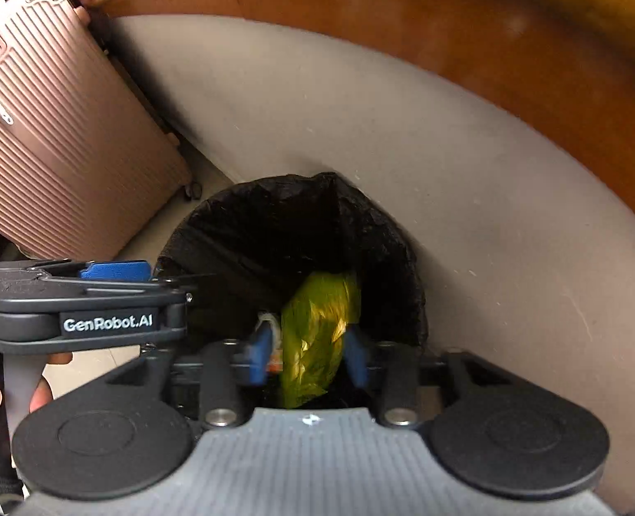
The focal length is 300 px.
Depth of point [258, 12] from the viewer?
[A] 183 millimetres
[B] 281 millimetres
[C] 119 millimetres
C
Along the viewing direction, how far away is point [215, 225]?
[A] 94 millimetres
[B] 50 millimetres
[C] 177 millimetres
[D] 332 millimetres
D
Estimate the distance that separates point [488, 89] and point [88, 140].
[A] 395 millimetres
[B] 114 millimetres
[C] 735 millimetres
[D] 212 millimetres
C
